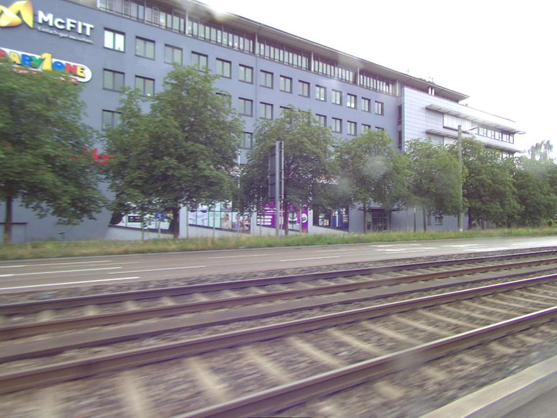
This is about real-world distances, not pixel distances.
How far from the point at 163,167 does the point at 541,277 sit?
60.7ft

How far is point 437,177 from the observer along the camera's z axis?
32094 millimetres

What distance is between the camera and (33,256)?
14747 mm

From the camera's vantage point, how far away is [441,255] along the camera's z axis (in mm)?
12406

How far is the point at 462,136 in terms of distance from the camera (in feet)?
130

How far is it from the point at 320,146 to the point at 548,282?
740 inches

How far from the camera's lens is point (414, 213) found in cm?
5209

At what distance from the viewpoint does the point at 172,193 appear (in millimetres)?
19227

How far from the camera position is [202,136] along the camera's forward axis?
73.2 feet

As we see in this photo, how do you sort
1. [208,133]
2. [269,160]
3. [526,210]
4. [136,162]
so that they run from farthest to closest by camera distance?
[526,210]
[269,160]
[208,133]
[136,162]

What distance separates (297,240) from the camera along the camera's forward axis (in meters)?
22.0

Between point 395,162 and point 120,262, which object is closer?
point 120,262

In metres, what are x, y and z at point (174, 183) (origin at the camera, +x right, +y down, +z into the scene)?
(-5.94, -1.41, 19.64)

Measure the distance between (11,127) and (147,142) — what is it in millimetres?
6108

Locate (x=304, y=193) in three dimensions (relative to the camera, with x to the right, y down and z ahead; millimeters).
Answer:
(2296, -1346, 30185)

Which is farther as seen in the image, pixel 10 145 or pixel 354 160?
pixel 354 160

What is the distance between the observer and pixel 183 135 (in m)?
22.2

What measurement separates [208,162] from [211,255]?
24.9 feet

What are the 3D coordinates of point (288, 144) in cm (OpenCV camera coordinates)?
(67, -444, 2444)

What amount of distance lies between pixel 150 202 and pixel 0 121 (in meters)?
7.37

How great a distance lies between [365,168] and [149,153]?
56.1 feet

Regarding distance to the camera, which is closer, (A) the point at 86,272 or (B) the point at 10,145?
(A) the point at 86,272

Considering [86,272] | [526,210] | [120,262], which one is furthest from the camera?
[526,210]
